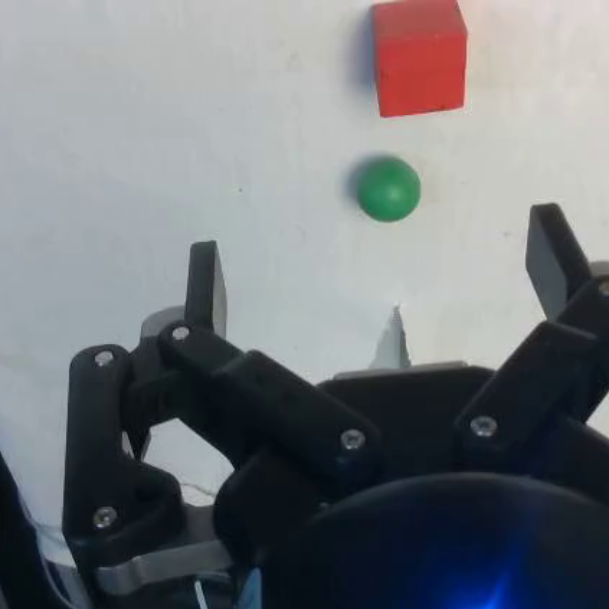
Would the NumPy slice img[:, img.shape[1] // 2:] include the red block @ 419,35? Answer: Yes
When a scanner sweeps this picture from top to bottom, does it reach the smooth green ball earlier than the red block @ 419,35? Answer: No
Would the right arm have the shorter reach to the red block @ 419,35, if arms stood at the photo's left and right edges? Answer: Yes
